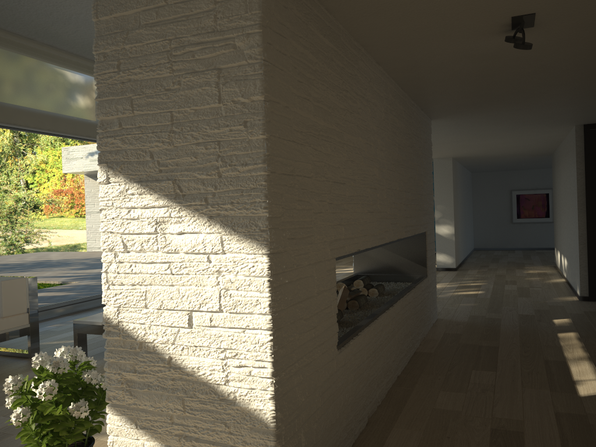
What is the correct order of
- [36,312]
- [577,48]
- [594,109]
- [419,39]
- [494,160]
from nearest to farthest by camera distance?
[419,39] → [577,48] → [36,312] → [594,109] → [494,160]

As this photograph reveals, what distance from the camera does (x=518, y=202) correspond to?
496 inches

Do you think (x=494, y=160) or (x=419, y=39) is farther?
(x=494, y=160)

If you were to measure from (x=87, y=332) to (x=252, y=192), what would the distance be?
292 centimetres

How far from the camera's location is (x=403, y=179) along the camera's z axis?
368 centimetres

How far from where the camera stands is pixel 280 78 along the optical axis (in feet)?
5.74

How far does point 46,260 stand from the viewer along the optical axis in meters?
5.75

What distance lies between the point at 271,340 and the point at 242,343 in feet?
0.35

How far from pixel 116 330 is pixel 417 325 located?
2.70 meters

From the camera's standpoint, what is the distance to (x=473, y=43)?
2.75 meters

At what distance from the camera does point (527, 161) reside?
401 inches

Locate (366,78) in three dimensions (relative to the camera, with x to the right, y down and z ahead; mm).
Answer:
(374, -749, 2802)

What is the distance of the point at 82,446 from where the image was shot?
2.11 meters

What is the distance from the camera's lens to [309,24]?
2.02 metres

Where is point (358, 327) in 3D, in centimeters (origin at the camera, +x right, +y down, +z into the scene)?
(31, 56, 263)

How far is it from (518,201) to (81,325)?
11.2 meters

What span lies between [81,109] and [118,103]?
483cm

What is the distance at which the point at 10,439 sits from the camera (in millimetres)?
2577

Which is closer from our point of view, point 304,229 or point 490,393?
point 304,229

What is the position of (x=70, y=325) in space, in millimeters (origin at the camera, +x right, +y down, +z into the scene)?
(-2353, 1126, 5342)

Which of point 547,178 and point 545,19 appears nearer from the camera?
point 545,19

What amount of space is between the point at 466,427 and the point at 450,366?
100 centimetres

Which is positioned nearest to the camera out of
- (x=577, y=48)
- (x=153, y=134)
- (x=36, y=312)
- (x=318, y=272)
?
(x=153, y=134)
